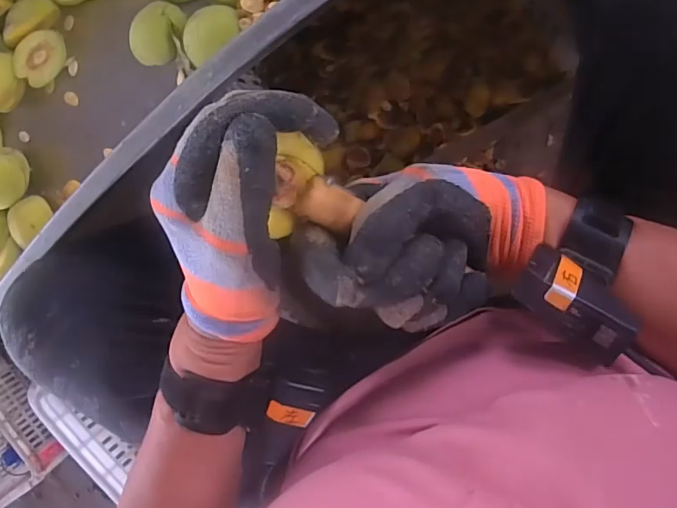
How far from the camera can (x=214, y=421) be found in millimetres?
301

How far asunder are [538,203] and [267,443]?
8.95 inches

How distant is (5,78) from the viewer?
0.42 metres

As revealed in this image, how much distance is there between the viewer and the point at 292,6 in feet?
1.06

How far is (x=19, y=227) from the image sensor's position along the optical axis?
1.512ft

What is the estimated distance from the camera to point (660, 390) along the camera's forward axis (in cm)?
19.4

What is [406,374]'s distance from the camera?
1.082 ft

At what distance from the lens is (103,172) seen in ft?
1.31

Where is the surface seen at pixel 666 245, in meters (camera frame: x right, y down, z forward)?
(0.183, -0.012, 0.257)

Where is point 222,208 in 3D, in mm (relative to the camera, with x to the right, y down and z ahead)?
(-52, -21, 236)

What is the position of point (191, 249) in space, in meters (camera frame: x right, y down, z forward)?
(-0.070, -0.003, 0.249)

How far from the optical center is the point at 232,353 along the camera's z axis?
28.6cm

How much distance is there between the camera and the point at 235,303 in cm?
26.1
